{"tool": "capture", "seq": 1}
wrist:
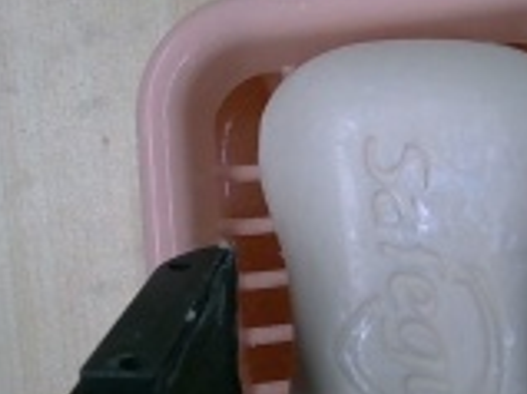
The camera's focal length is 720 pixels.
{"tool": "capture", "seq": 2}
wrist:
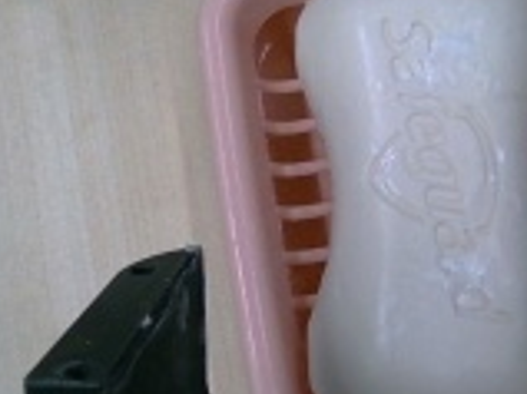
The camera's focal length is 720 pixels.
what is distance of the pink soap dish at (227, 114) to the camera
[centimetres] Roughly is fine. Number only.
15
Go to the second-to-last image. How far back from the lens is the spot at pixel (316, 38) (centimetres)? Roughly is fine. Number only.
12
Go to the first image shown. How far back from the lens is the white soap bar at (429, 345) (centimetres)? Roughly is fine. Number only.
9
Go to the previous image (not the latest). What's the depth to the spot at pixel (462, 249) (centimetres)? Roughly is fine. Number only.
9
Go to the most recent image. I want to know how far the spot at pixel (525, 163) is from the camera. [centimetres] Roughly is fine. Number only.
12
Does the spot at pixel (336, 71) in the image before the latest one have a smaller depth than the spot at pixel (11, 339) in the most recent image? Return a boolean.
true
